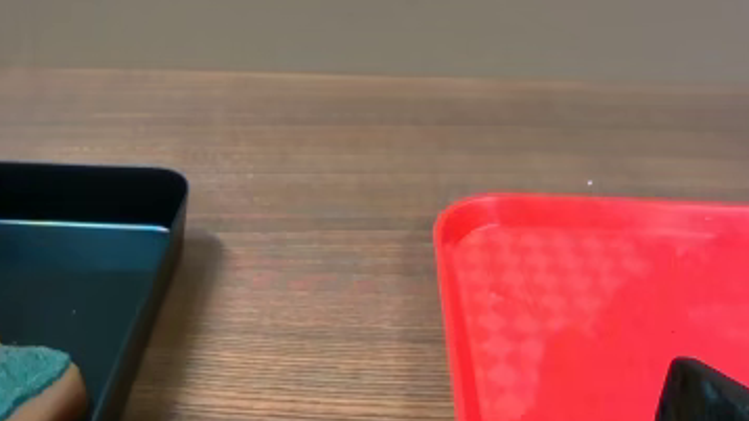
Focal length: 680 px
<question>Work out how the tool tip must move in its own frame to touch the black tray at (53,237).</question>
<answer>left 15.6 cm, down 14.4 cm and forward 26.3 cm</answer>
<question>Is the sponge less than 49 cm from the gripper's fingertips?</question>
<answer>yes</answer>
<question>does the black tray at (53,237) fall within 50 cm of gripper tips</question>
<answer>yes</answer>
